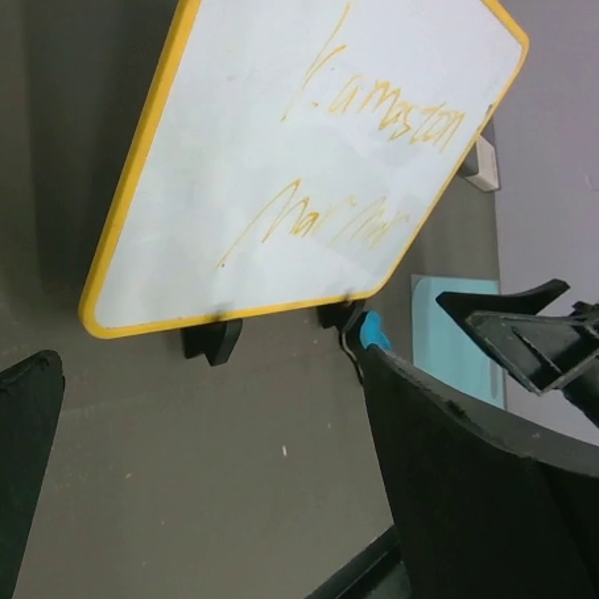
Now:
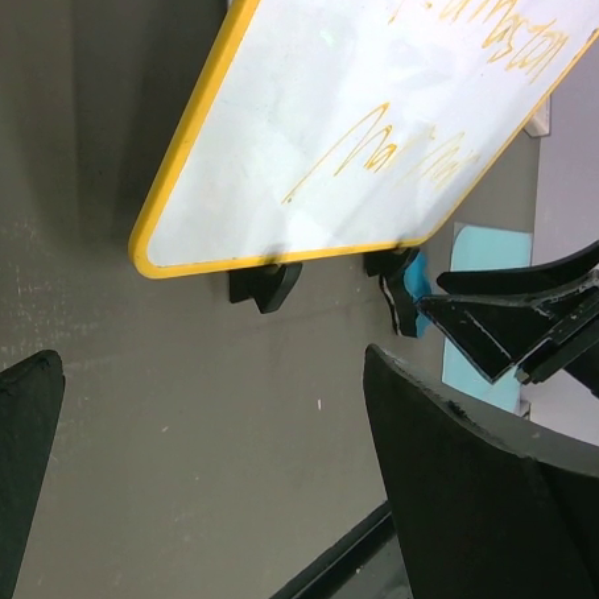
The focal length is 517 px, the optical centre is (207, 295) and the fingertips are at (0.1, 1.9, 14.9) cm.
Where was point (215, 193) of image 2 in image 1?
[150, 264]
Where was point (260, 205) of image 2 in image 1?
[195, 270]
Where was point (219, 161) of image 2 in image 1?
[149, 239]
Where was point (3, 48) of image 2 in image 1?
out of view
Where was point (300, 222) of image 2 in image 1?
[238, 283]
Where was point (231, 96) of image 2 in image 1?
[150, 189]
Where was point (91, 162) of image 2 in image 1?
[50, 245]
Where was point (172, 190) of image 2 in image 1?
[109, 264]
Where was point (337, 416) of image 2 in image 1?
[304, 462]
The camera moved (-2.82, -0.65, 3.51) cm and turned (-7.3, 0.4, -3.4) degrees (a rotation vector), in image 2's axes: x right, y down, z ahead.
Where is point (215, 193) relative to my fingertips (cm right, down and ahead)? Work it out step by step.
In image 1: (150, 264)
Lens distortion: small
Without the rotation = (150, 264) rotated by (7.3, -0.4, 3.4) degrees = (149, 193)
Disparity in x = 149 − 215 = -66 px
Pixels from centre = 149 − 207 = -58 px
Depth = (focal length × move right − pixels from centre × move ahead) / disparity = (517 × (-2.82) − (-58) × 3.51) / (-66) = (-1457.94 − (-203.58)) / (-66) = -1254.36 / (-66) = 19.0 cm
Right of the camera = (x − centre x) × depth / focal length = (215 − 207) × 19.0 / 517 = 0.3 cm
Down from the camera = (y − centre y) × depth / focal length = (193 − 295) × 19.0 / 517 = -3.7 cm
From the fingertips = (right, down, depth) − fingertips = (0.3, -3.7, 19.0) − (0.1, 1.9, 14.9) = (0.2, -5.6, 4.1) cm
Between the fingers? no
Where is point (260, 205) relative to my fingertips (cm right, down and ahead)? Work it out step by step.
In image 1: (195, 270)
Lens distortion: small
Without the rotation = (195, 270) rotated by (7.3, -0.4, 3.4) degrees = (195, 202)
Disparity in x = 195 − 260 = -65 px
Pixels from centre = 195 − 207 = -12 px
Depth = (focal length × move right − pixels from centre × move ahead) / disparity = (517 × (-2.82) − (-12) × 3.51) / (-65) = (-1457.94 − (-42.12)) / (-65) = -1415.82 / (-65) = 21.8 cm
Right of the camera = (x − centre x) × depth / focal length = (260 − 207) × 21.8 / 517 = 2.2 cm
Down from the camera = (y − centre y) × depth / focal length = (205 − 295) × 21.8 / 517 = -3.8 cm
From the fingertips = (right, down, depth) − fingertips = (2.2, -3.8, 21.8) − (0.1, 1.9, 14.9) = (2.1, -5.7, 6.9) cm
Between the fingers? no
